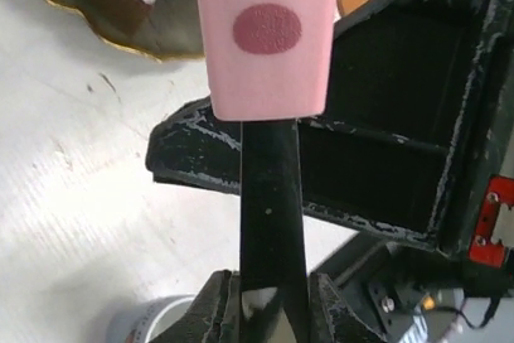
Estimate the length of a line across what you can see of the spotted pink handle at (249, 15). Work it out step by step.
Actual size ≈ 2.2 cm
Edges: (200, 15), (333, 15)
Size in the image = 333 - 200 = 133 px
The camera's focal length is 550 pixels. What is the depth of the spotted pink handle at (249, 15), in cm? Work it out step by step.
Depth = focal length × actual size / size in the image = 550 × 2.2 / 133 = 9.1 cm
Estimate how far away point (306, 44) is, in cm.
9.3
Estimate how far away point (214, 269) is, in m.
0.464
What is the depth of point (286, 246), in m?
0.125
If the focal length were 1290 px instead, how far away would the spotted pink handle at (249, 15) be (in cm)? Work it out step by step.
Depth = focal length × actual size / size in the image = 1290 × 2.2 / 133 = 21.3 cm
